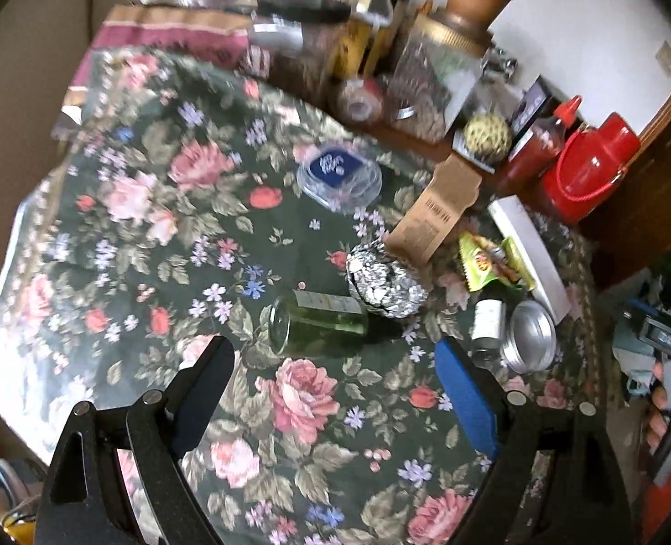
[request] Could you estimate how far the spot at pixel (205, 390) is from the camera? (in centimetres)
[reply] 8 cm
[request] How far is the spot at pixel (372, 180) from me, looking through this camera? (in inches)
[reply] 10 in
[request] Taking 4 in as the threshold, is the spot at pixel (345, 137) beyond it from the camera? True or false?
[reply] true
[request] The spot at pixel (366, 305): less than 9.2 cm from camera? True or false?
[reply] false
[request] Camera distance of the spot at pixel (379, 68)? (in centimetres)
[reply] 31 cm
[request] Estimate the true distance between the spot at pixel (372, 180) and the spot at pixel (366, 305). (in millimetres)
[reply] 130 mm
